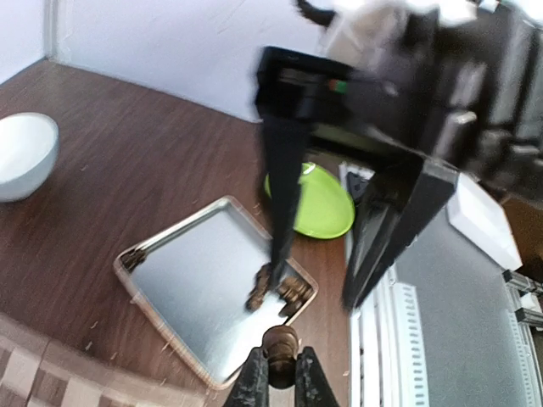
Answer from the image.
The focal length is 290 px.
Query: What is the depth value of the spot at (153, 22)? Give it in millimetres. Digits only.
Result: 446
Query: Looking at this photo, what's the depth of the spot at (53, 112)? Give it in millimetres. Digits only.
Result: 352
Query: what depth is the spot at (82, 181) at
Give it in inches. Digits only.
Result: 12.0
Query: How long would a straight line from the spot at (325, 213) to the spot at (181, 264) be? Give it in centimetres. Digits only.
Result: 23.1
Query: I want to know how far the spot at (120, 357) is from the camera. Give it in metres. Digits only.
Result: 0.211
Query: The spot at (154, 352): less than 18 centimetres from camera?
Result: No.
